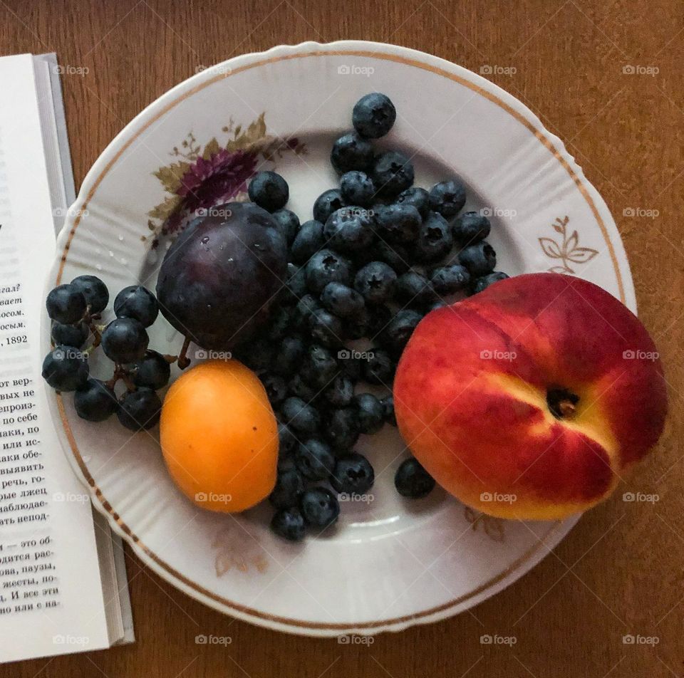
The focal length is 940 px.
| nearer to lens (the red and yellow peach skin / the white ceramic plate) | The red and yellow peach skin |
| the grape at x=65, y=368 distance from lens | 297 mm |
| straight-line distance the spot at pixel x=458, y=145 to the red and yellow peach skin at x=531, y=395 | 96 mm |
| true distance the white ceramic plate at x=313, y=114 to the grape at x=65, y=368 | 118 mm |
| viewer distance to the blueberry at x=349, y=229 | 304 mm |
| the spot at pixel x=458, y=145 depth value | 323 mm |
